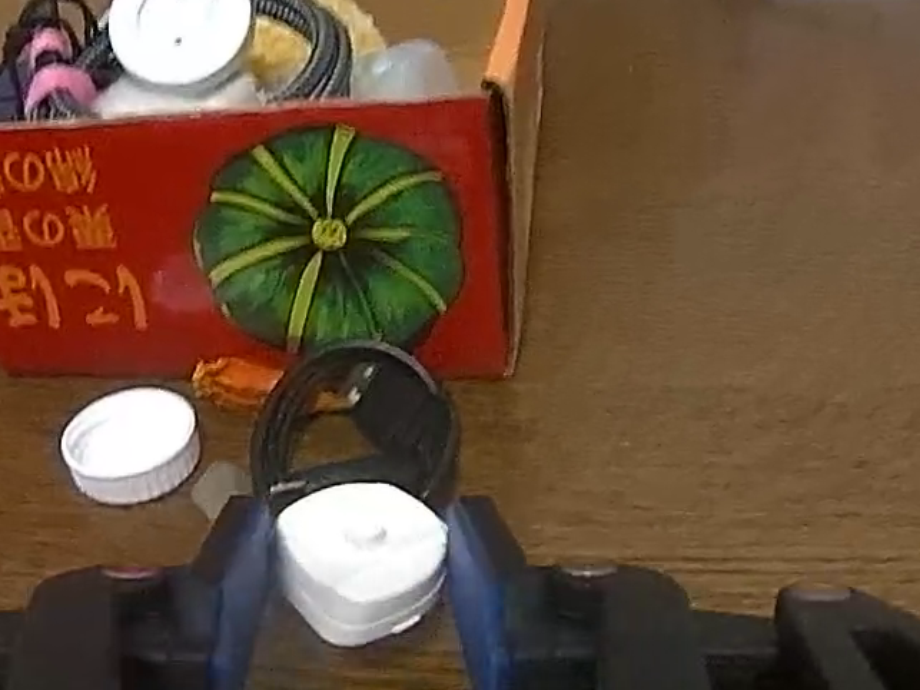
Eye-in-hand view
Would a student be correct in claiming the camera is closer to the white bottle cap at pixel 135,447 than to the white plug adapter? no
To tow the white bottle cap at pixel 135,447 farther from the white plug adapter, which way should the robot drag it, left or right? left
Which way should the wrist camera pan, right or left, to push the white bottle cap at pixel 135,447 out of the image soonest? right
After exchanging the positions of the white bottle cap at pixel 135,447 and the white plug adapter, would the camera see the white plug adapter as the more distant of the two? yes
